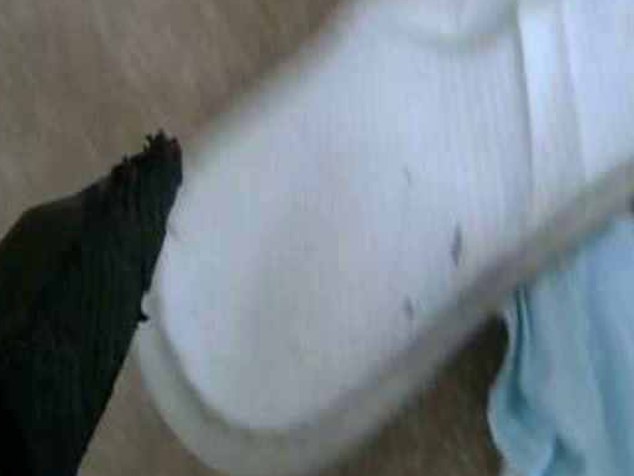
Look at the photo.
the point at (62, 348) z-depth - 0.085 metres
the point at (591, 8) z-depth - 0.179 metres
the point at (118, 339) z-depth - 0.101 metres
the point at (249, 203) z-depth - 0.184 metres
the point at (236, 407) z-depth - 0.176 metres
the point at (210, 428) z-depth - 0.176 metres
